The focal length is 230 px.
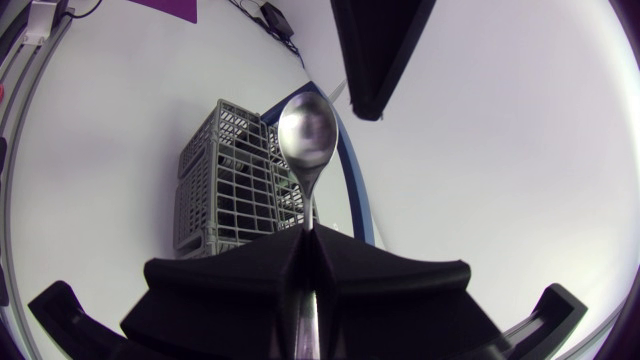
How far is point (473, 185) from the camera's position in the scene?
58.7cm

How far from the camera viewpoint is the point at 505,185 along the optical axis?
0.522m

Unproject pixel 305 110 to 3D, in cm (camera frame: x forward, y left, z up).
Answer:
(10.3, 0.3, 2.7)

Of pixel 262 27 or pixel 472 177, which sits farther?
pixel 262 27

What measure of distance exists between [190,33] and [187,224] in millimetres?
485

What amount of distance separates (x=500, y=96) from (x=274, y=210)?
77.7 cm

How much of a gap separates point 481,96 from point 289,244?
79.8 centimetres

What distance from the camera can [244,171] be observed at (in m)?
0.234

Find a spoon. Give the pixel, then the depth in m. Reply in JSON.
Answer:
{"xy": [307, 130], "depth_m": 0.104}

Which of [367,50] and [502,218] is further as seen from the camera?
[502,218]

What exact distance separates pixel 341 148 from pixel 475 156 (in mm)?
635

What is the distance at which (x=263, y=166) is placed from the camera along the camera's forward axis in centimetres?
25.0

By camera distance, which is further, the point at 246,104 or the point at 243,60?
the point at 243,60

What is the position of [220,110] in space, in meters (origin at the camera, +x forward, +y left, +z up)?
(0.236, 0.101, 0.065)

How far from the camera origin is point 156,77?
31.0 centimetres

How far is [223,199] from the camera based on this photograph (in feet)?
0.626

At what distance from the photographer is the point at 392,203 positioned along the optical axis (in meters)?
0.740

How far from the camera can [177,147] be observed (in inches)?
11.80
